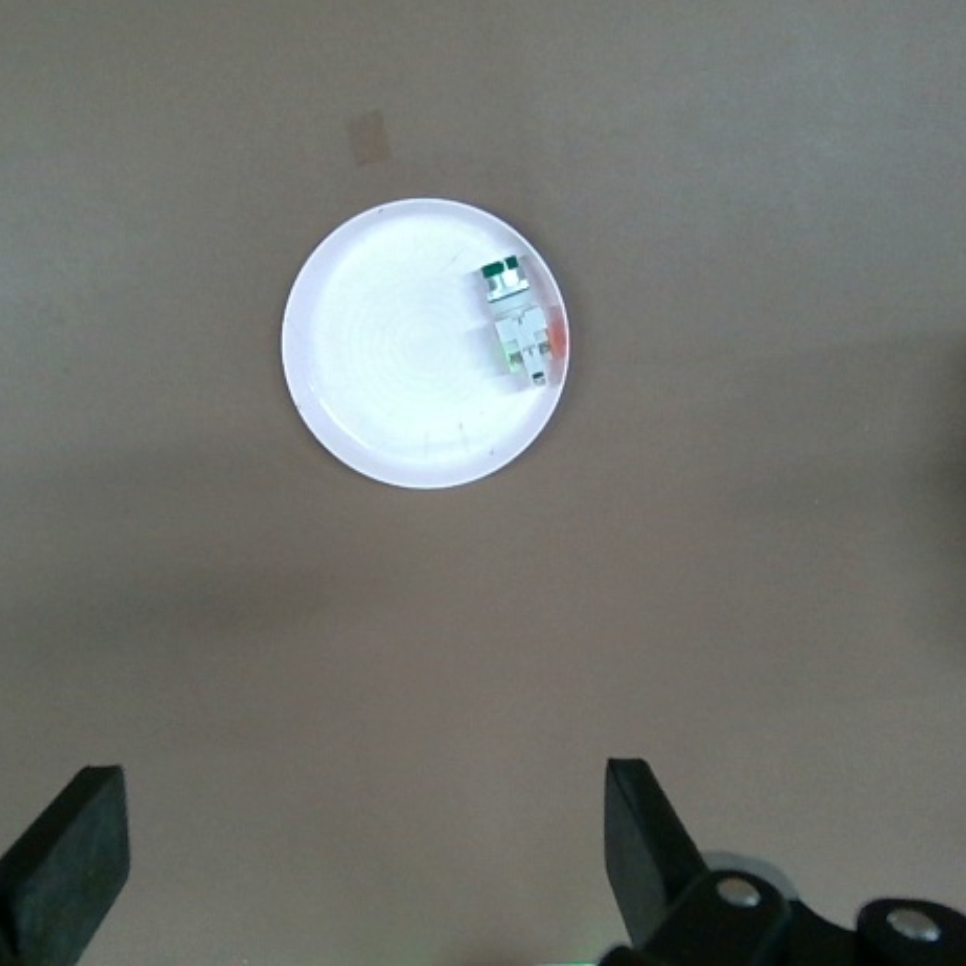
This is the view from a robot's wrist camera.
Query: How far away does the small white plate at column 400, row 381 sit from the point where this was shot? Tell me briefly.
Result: Its depth is about 21.3in.
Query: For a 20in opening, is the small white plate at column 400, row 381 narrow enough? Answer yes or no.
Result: Yes
